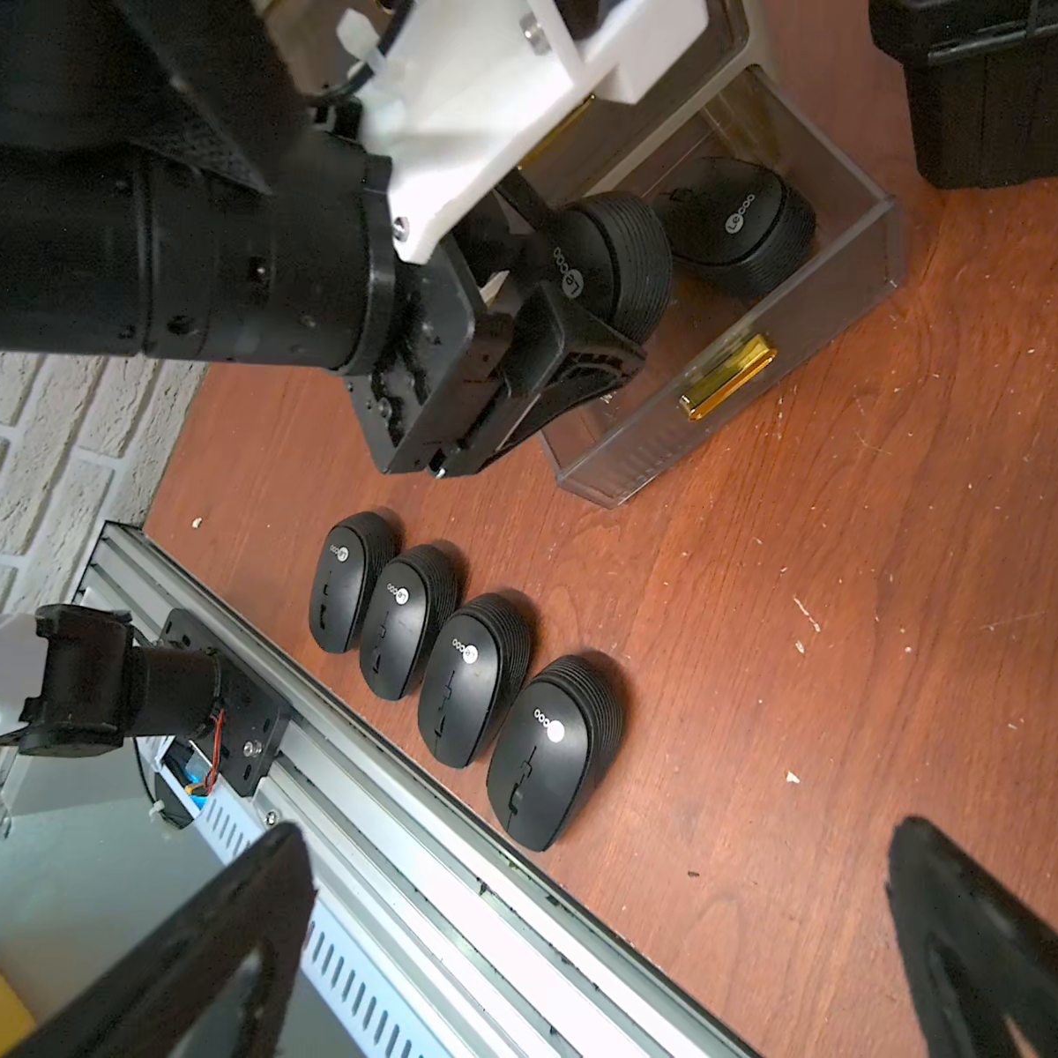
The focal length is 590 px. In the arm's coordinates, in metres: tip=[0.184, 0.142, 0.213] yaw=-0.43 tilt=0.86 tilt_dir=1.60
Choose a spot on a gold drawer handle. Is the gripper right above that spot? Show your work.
Gold drawer handle: pixel (751, 358)
Where the gripper would land: (817, 764)
Offset right in the image ≈ -0.007 m
Offset up in the image ≈ 0.171 m
Image right, in the arm's axes = (cos(yaw), sin(yaw)) = (cos(-0.43), sin(-0.43)) = (0.909, -0.417)
Image up, in the arm's axes = (-sin(yaw), cos(yaw)) = (0.417, 0.909)
Move = offset right × image right + offset up × image up = -0.007 × (0.909, -0.417) + 0.171 × (0.417, 0.909) = (0.065, 0.158) m
Target = tip + move = (0.184, 0.142) + (0.065, 0.158) = (0.249, 0.300) m
Length of the move = √(0.065² + 0.158²) = 0.171 m
Lined up (within 0.02 m)? 0.171 ≥ 0.02, so no
